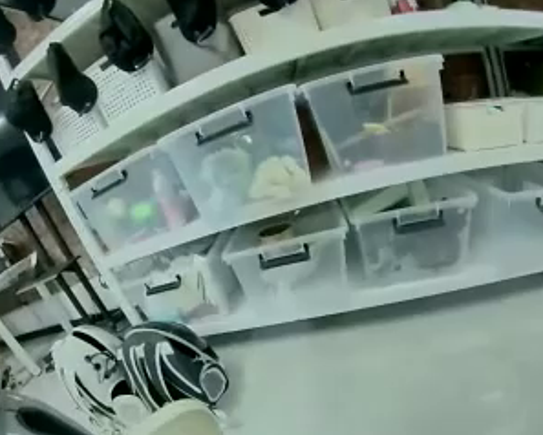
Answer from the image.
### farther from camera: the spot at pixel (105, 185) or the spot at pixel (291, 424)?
spot at pixel (105, 185)

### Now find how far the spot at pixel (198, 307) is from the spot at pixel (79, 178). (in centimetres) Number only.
73.6

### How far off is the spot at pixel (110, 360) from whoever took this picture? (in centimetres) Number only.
82.2

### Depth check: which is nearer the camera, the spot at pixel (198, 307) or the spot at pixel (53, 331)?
spot at pixel (198, 307)

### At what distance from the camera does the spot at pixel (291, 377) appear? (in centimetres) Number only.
91.0

